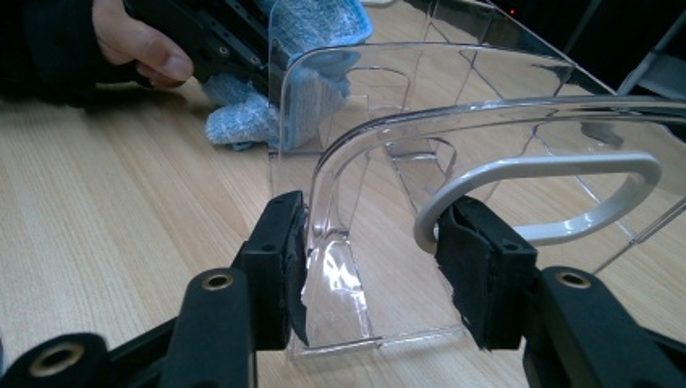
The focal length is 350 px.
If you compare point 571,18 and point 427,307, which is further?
point 571,18

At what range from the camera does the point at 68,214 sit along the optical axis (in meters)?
0.214

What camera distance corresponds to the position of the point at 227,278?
6.7 centimetres

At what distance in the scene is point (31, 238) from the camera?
0.199 meters

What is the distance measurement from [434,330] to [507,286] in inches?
5.40

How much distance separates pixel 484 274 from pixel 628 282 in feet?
0.789

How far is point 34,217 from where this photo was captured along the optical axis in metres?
0.209

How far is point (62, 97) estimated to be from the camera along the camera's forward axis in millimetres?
274

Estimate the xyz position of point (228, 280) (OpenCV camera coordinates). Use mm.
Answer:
(-22, 16, 67)

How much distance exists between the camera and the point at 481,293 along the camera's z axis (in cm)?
7.7

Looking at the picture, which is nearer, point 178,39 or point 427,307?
point 427,307

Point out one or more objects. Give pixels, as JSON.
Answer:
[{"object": "cloth", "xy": [316, 89]}, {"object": "clear end wall", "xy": [340, 194]}, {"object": "white handle", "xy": [565, 170]}]

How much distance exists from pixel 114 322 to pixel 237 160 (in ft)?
0.442

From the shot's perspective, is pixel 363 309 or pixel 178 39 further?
pixel 178 39

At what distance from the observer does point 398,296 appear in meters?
0.208

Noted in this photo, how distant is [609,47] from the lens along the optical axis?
1.740 m

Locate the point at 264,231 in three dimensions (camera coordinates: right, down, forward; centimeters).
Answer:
(-1.7, 0.9, 7.9)

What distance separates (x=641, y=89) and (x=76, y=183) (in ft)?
7.180
